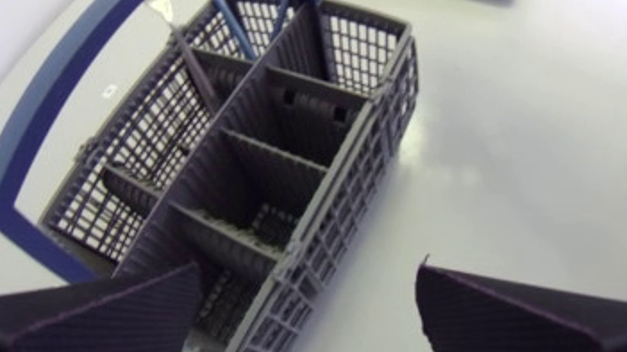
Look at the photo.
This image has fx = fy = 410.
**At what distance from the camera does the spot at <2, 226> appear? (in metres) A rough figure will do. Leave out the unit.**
0.11

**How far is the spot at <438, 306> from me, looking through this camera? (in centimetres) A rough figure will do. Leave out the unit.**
9

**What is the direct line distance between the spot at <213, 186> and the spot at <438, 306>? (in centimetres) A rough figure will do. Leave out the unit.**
17

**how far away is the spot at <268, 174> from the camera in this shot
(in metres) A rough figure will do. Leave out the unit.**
0.25

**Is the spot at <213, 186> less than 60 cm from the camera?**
Yep.

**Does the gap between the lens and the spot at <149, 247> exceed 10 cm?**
Yep.

